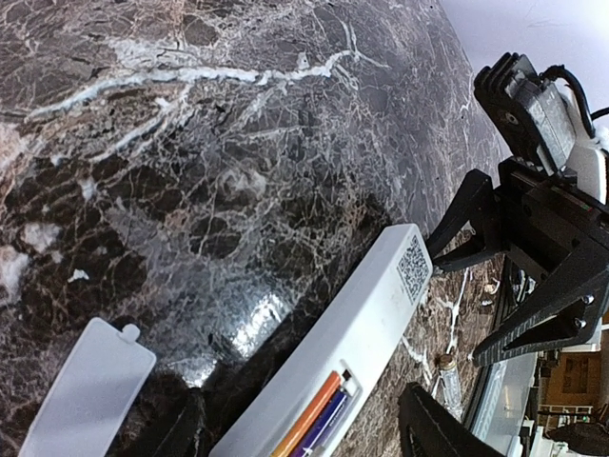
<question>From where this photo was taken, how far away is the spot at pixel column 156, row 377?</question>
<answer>8.9 centimetres</answer>
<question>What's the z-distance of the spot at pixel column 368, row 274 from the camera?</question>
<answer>14.6 centimetres</answer>
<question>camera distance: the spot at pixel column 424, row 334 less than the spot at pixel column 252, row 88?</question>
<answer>no</answer>
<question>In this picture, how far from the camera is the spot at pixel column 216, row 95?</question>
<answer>11.6 centimetres</answer>
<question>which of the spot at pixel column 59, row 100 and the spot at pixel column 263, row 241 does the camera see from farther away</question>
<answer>the spot at pixel column 263, row 241</answer>
